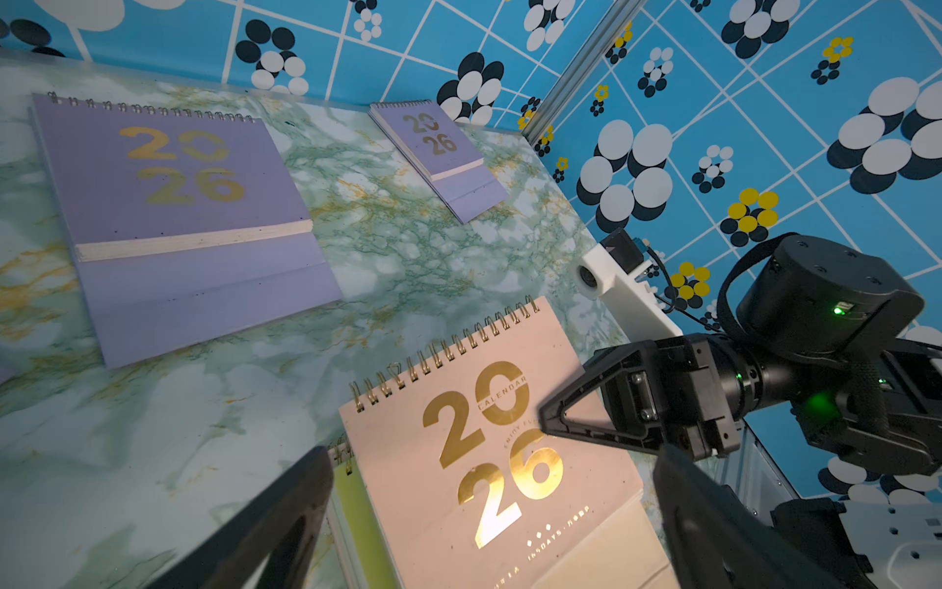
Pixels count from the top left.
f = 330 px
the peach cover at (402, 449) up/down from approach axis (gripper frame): down by 8.1cm
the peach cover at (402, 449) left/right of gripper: left
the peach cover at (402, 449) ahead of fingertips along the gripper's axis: 6.5cm
